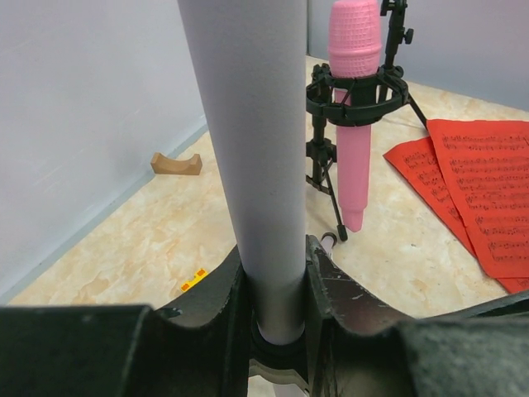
The left/right displacement of the small black tripod at pixel <362, 113> relative to the tool tip is 7 cm right.
Only counting the approach direction, the small black tripod at pixel <362, 113> is forward of the fingertip plane by 17 cm.
The remaining forward travel before the fingers are even with the pink microphone at pixel <355, 20> is 21 cm.
The lateral shift required before the jaws line up with the pink microphone at pixel <355, 20> is 6 cm right.
